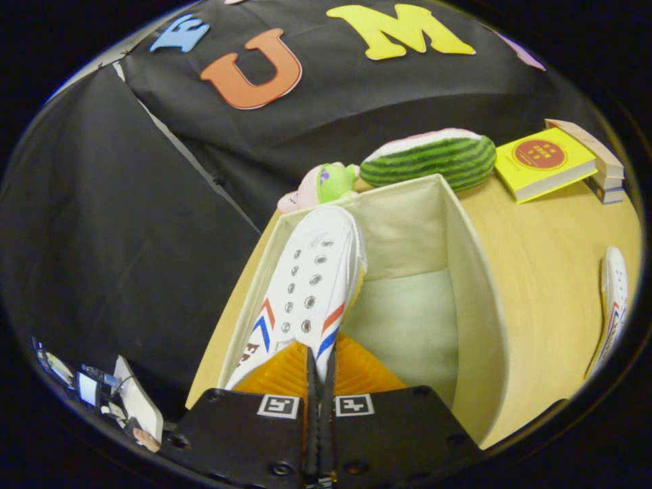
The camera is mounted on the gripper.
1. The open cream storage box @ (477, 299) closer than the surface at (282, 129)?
yes
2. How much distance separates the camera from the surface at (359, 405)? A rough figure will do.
Depth: 6 centimetres.
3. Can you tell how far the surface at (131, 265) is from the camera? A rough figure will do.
Somewhere near 55 centimetres.
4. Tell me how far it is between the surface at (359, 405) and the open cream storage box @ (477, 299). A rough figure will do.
I get 13 centimetres.
